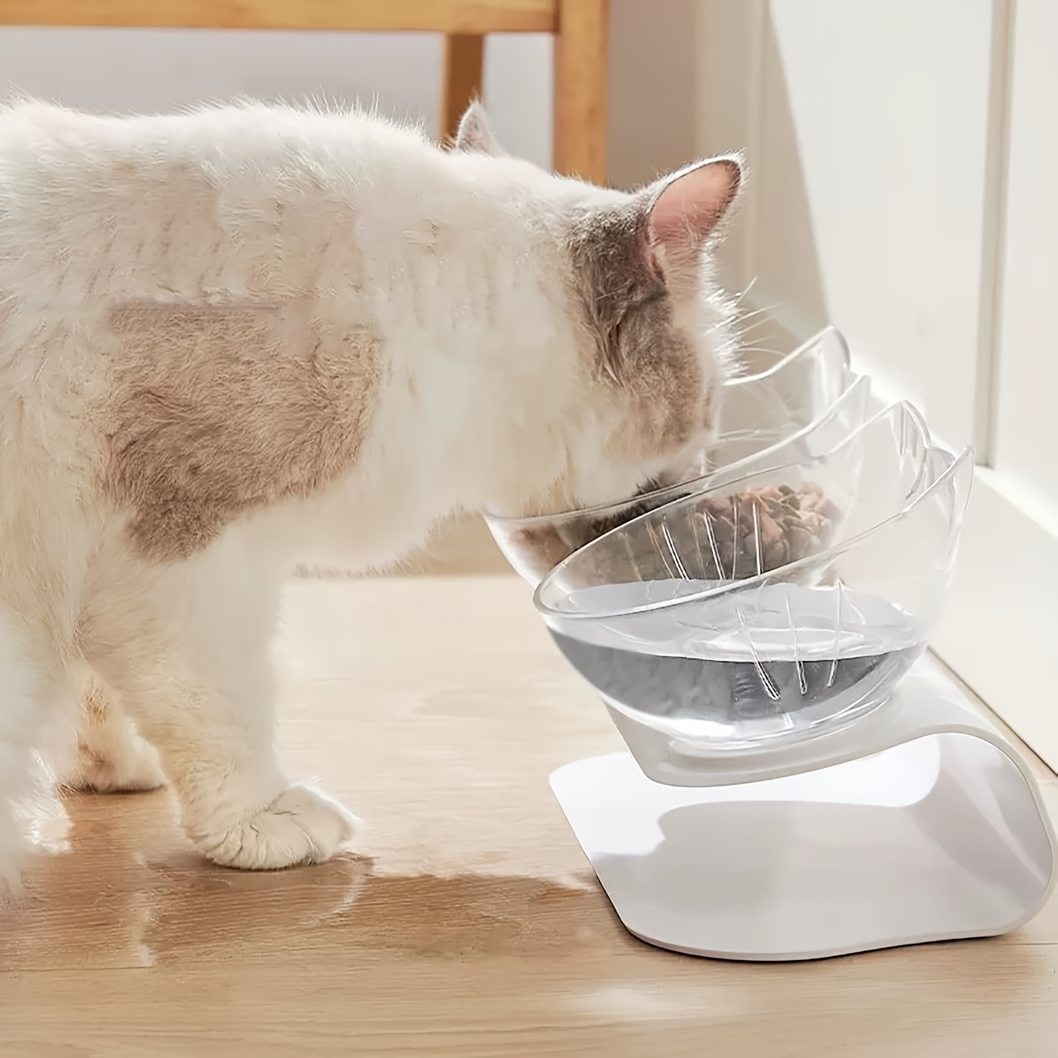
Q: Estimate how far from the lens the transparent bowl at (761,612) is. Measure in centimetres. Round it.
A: Somewhere near 72cm.
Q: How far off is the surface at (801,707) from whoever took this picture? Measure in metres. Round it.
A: The surface at (801,707) sits about 0.73m away.
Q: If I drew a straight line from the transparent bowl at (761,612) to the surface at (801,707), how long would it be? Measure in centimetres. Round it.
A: They're about 3cm apart.
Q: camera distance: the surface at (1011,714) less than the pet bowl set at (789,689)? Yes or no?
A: no
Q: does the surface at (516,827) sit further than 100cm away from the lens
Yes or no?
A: no
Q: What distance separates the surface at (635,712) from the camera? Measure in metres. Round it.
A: 0.73m.
